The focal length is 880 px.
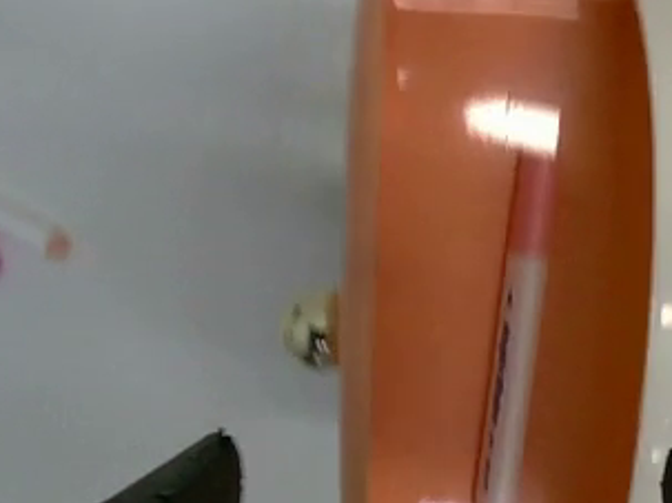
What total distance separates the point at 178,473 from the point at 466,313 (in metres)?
0.148

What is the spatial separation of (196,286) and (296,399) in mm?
76

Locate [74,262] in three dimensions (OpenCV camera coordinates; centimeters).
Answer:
(-12.6, 0.6, 45.2)

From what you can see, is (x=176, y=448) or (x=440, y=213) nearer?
(x=440, y=213)

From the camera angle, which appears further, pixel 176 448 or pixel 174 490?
pixel 176 448

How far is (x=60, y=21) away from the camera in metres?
0.435

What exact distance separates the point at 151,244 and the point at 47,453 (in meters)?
0.124

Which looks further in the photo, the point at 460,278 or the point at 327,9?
the point at 327,9

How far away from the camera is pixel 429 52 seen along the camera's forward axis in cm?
24.5

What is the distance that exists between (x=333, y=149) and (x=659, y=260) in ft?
0.874

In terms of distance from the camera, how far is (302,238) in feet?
1.450

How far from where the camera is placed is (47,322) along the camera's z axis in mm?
457

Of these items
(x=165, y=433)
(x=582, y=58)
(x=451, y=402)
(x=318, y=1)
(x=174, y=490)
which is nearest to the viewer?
(x=174, y=490)

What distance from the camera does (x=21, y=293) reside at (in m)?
0.456

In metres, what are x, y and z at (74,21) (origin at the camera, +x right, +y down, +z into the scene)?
(-0.119, -0.106, 0.434)

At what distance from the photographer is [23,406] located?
0.465 m

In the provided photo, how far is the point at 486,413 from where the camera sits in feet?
0.858

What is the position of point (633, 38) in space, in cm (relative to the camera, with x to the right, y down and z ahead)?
(7.5, -5.4, 21.7)

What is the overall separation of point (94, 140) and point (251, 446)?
170 mm

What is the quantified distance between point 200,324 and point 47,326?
0.075m

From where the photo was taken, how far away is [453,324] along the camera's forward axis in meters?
0.259

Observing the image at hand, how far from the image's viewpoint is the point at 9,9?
43.6cm

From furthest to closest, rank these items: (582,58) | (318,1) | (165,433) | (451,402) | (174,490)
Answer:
(165,433) → (318,1) → (451,402) → (582,58) → (174,490)
